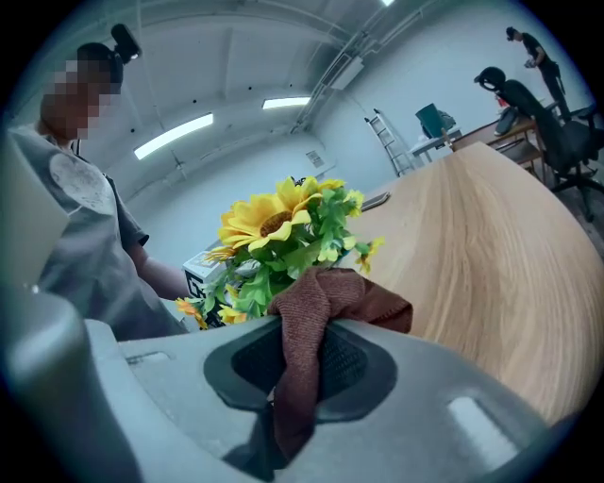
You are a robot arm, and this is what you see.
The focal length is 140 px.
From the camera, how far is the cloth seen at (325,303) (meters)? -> 0.087 meters.
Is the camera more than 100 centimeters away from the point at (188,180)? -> Yes.
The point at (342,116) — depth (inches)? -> 116.0 inches.
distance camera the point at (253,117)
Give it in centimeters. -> 239.0 centimeters.
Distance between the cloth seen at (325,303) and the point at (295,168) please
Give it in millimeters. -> 4000 millimeters.
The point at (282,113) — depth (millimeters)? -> 2766 millimeters.
